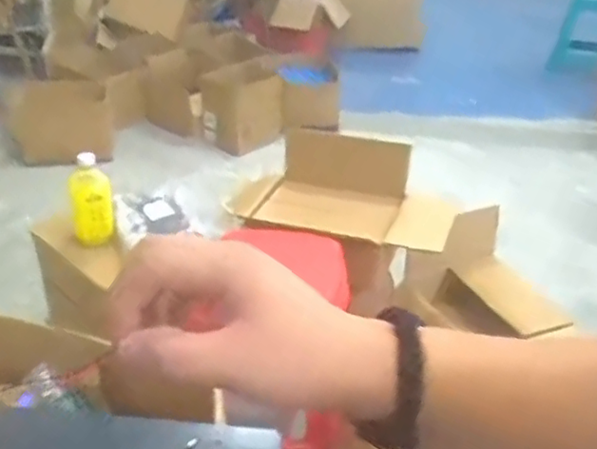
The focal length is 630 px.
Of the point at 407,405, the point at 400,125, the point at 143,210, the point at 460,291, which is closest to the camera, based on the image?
the point at 407,405

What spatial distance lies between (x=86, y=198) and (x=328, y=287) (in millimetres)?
528

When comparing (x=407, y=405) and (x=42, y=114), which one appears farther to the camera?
(x=42, y=114)

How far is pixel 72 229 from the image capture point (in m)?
1.361

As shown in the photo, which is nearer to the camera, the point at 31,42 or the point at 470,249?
the point at 470,249

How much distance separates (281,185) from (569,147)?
1.620m

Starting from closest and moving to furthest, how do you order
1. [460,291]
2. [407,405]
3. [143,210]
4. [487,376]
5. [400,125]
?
1. [407,405]
2. [487,376]
3. [143,210]
4. [460,291]
5. [400,125]

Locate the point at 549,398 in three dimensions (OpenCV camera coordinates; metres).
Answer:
(0.135, 0.093, 0.337)

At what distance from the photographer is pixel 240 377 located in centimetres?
28.4

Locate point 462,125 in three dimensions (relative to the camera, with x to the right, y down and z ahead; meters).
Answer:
(0.691, -0.419, 2.640)

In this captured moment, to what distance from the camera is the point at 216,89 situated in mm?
2274

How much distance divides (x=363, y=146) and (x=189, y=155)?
101.3 centimetres

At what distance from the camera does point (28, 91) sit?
2246 mm

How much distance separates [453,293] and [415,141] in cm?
133.6

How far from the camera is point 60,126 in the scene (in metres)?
2.302

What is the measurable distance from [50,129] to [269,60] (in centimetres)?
94.1

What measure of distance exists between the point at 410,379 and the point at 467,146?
8.351 feet

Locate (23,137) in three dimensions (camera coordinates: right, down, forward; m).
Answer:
(-1.045, -0.330, 2.377)

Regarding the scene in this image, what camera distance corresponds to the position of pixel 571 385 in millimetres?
333

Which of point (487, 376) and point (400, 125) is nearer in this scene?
point (487, 376)

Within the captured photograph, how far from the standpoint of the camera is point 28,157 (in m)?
2.434

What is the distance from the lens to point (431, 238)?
5.143 ft

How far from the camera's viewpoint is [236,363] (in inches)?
11.15
